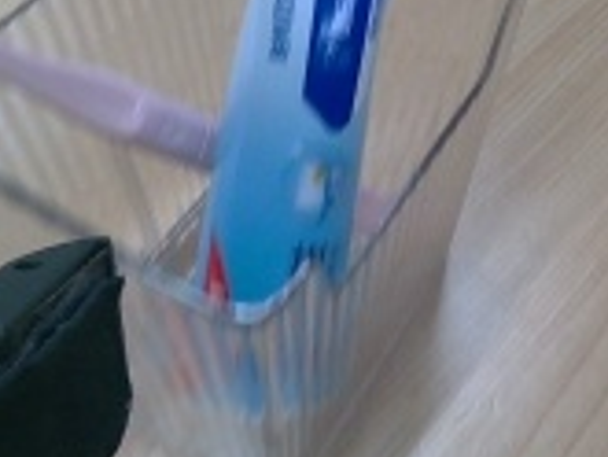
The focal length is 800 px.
<question>Give me the range from the camera to the pink toothbrush seen at (20,64). A rough figure will do.</question>
<answer>about 17 cm</answer>
<question>Find the real distance, not the image one, between the surface at (436,425) and the pink toothbrush seen at (20,64). A rough figure will do.</question>
<answer>about 13 cm</answer>
<question>Estimate how far from the lens the surface at (53,130) is. A rough figure will do.</question>
<answer>about 20 cm</answer>
<question>Need depth of the surface at (200,141) from the camera. A rough figure will do.</question>
<answer>about 19 cm</answer>
<question>How far are the surface at (53,130) and the surface at (49,421) from each other? A rough figure will do.</question>
<answer>about 13 cm</answer>
